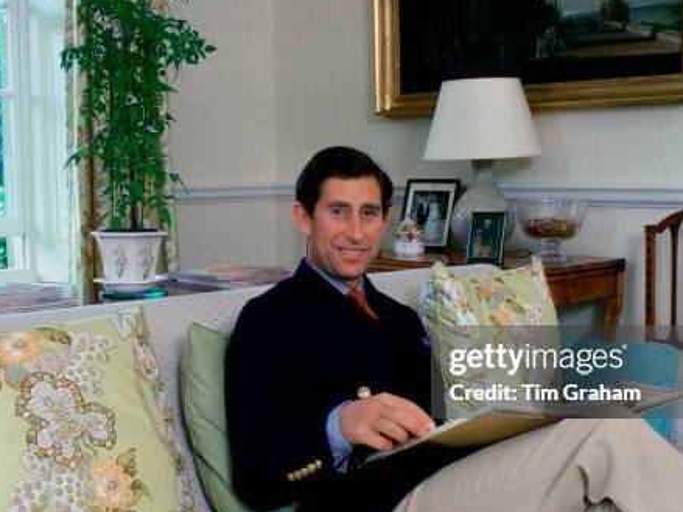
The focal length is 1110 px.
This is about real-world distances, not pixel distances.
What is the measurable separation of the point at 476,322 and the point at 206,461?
769mm

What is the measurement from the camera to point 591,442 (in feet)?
5.79

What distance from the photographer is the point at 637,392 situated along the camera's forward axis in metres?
2.42

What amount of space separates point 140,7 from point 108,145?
0.38 metres

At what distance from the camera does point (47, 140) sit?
452 cm

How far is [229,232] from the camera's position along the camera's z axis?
4.90m

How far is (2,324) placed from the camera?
1.89 meters

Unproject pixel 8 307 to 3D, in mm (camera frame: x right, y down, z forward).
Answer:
(-789, 122, 2643)

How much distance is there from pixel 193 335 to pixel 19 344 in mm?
364

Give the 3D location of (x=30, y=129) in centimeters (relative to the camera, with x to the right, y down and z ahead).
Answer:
(-127, -51, 455)

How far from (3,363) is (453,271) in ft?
4.17

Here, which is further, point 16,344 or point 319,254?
point 319,254

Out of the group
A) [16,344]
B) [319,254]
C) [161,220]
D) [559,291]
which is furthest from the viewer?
[161,220]

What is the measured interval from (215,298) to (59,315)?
335mm

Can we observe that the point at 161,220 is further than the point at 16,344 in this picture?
Yes

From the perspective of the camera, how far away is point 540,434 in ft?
6.03

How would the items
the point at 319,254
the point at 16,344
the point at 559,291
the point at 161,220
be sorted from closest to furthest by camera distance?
the point at 16,344
the point at 319,254
the point at 559,291
the point at 161,220

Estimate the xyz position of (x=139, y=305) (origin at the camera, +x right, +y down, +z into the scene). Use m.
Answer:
(-0.37, 0.09, 2.06)

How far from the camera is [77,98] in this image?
4.12 m

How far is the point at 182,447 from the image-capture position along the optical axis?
2.01 metres

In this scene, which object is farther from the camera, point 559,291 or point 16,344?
point 559,291

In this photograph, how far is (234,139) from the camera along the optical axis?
16.1 ft

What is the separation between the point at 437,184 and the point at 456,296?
5.99 feet
